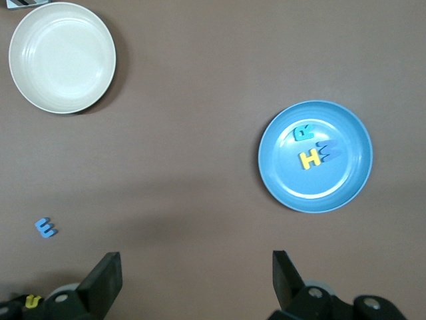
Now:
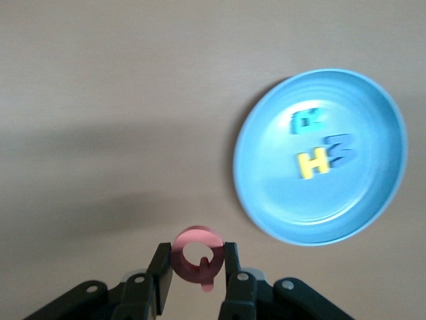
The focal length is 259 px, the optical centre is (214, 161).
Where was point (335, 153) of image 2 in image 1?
[324, 151]
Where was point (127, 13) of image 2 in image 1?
[194, 82]
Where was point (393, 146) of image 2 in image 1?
[364, 145]
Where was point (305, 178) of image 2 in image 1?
[305, 169]
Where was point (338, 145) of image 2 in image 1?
[326, 146]
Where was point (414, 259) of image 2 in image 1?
[399, 228]
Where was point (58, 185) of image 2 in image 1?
[156, 179]
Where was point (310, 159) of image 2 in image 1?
[307, 156]
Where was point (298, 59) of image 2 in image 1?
[293, 97]
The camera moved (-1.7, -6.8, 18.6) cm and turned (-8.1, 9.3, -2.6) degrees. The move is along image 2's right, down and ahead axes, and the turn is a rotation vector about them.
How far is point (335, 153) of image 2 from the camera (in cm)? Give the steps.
Match in image 1: (324, 151)
Lens distortion: small
Corrected for the turn = (324, 151) rotated by (8.1, -9.3, 2.6) degrees = (279, 119)
Shift in x = 279 - 335 = -56 px
Pixels from centre = 279 - 214 = 65 px
Depth = (focal length · move right - pixels from centre · move ahead) / shift = (259 · (-1.7) - 65 · 18.6) / (-56) = (-440.3 - 1209) / (-56) = -1649.3 / (-56) = 29.5 cm
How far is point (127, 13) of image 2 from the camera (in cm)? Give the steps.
Match in image 1: (194, 82)
Lens distortion: small
Corrected for the turn = (194, 82) rotated by (8.1, -9.3, 2.6) degrees = (153, 35)
Shift in x = 153 - 127 = 26 px
Pixels from centre = 153 - 214 = -61 px
Depth = (focal length · move right - pixels from centre · move ahead) / shift = (259 · (-1.7) - (-61) · 18.6) / 26 = (-440.3 - (-1134.6)) / 26 = 694.3 / 26 = 26.7 cm
